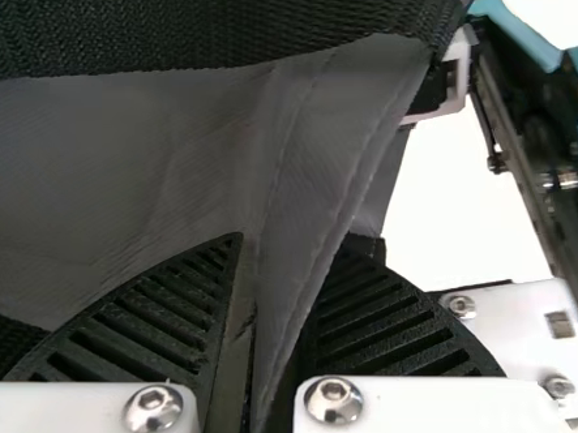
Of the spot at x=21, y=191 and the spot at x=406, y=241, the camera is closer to the spot at x=21, y=191.
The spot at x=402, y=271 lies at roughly 434mm from the camera.
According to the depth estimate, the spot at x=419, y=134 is 489mm from the camera.
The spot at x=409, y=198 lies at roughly 460mm from the camera.
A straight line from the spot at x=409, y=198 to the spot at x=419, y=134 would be 71mm long.
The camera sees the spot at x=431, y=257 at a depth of 452mm.
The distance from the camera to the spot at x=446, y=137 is 506mm.
